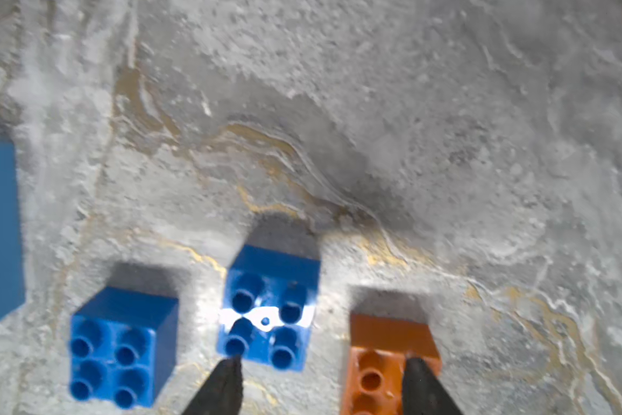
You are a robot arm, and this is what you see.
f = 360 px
> After rotating the photo 90 degrees counterclockwise, is the small blue brick at pixel <125, 324> higher or lower than the orange brick at pixel <383, 339>?
A: lower
B: higher
A
> Listing them right to left as the camera sees them, which should I name first, the small blue brick at pixel <125, 324> or the orange brick at pixel <383, 339>?
A: the orange brick
B: the small blue brick
A
